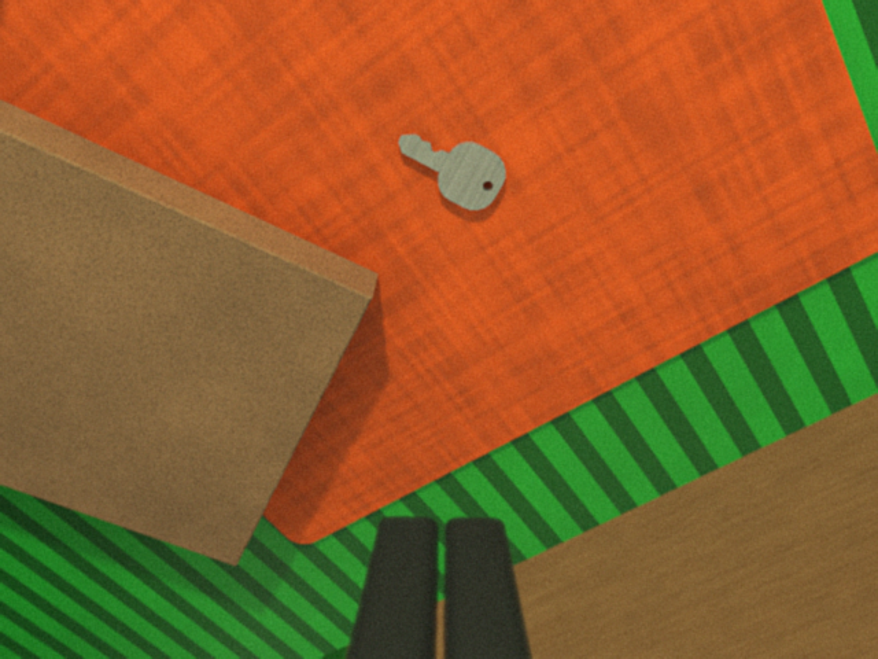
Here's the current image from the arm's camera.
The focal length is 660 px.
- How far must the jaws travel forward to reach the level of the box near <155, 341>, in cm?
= 16.0
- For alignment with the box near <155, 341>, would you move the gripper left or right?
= left
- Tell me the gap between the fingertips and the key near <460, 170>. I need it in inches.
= 7.2
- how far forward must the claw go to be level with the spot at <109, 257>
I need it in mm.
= 161
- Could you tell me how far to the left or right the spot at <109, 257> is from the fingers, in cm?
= left by 12.7
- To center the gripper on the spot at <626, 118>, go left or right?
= right
